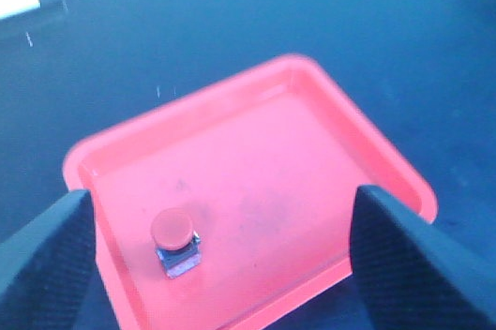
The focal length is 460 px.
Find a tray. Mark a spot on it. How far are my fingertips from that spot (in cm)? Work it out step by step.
Where the fingertips would meet: pixel (228, 217), depth ≈ 12.0 cm
Tray: pixel (264, 153), depth ≈ 54.6 cm
Ahead = object depth − fingertip depth = 54.6 − 12.0 = 42.6 cm
Right of the fingertips ≈ 4.4 cm
Down from the fingertips ≈ 3.1 cm
Distance = √(ahead² + right² + down²) = √(42.6² + 4.4² + 3.1²) = 42.9 cm
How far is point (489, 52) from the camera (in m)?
0.654
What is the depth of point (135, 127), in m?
0.535
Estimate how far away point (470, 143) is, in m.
0.556
